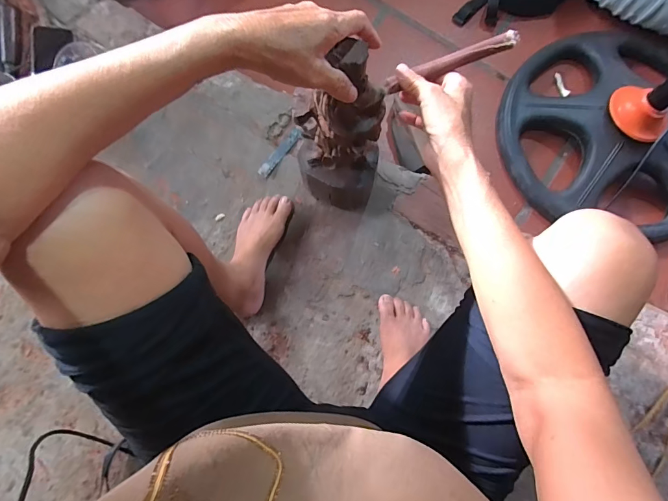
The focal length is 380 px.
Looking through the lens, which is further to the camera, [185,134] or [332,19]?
[185,134]

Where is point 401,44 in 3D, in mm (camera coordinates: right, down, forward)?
(151, -456, 832)

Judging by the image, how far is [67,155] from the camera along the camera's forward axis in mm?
243

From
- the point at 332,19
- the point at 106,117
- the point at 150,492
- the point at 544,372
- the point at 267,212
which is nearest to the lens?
the point at 150,492

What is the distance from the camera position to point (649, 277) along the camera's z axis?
0.32 metres

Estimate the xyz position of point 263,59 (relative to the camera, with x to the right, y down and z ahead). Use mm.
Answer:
(-53, -146, 291)

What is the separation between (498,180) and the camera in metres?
0.76

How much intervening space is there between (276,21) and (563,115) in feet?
2.18

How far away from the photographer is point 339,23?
32.2 centimetres

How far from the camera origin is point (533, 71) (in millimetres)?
770

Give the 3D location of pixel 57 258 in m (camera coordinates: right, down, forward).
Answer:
(-0.180, 0.005, 0.256)

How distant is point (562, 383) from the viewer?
0.890ft

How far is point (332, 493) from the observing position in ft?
0.85

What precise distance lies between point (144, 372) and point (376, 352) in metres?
0.42

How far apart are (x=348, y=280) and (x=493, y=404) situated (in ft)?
1.17

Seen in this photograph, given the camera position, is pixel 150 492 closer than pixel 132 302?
Yes

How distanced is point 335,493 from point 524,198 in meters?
0.67

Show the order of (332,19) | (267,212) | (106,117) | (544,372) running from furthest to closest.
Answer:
(267,212) → (332,19) → (544,372) → (106,117)

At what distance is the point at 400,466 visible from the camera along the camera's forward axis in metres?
0.27

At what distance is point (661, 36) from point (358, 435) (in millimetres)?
1000

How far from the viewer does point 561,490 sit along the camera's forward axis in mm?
217

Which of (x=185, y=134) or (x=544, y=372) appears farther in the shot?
(x=185, y=134)

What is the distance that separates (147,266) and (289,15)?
0.733 ft
